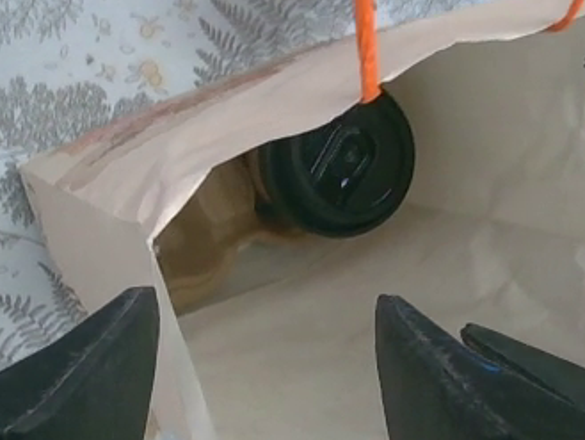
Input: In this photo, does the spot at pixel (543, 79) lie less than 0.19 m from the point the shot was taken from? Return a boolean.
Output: false
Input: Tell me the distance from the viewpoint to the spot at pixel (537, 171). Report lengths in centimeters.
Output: 32.8 cm
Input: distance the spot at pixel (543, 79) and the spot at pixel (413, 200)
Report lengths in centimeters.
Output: 12.1 cm
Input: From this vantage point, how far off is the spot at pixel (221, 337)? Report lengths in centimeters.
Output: 36.9 cm
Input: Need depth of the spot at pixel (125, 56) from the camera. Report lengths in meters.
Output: 0.435 m
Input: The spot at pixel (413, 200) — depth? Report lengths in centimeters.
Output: 41.1 cm
